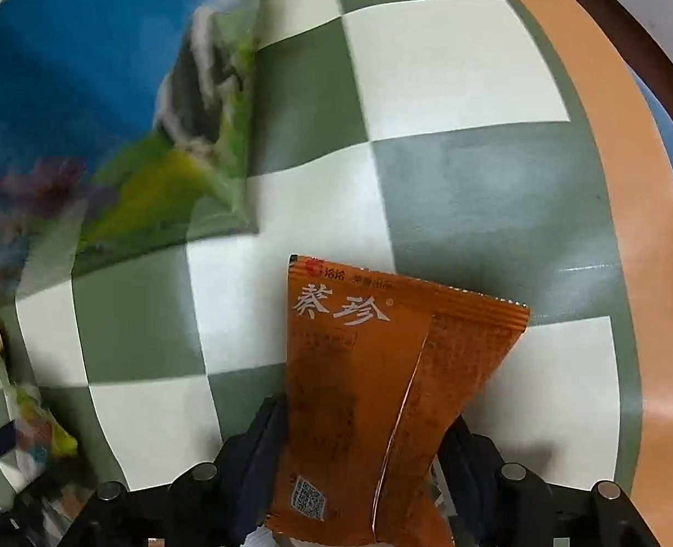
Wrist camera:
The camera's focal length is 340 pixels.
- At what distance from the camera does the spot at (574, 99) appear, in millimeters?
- 104 mm.
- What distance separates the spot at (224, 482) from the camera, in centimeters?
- 6.9 cm.
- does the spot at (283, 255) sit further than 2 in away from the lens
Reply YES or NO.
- YES.
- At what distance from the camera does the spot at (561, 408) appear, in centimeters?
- 9.9 cm.
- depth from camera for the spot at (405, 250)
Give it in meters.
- 0.118 m.
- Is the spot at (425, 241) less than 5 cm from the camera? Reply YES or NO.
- NO.
